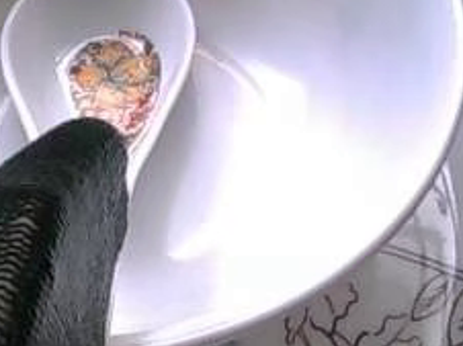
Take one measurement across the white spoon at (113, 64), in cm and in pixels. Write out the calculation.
Real span ≈ 4.0 cm
Opposite edges: (8, 13), (178, 96)
Apparent span = √((178 − 8)² + (96 − 13)²) = 189 px
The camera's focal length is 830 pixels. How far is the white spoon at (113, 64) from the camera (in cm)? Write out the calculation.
Distance = focal length × real span / apparent span = 830 × 4.0 / 189 = 17.6 cm
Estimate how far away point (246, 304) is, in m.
0.107
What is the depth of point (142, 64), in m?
0.174
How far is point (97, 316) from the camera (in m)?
0.088
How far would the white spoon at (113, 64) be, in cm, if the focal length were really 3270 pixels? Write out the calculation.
Distance = focal length × real span / apparent span = 3270 × 4.0 / 189 = 69.2 cm
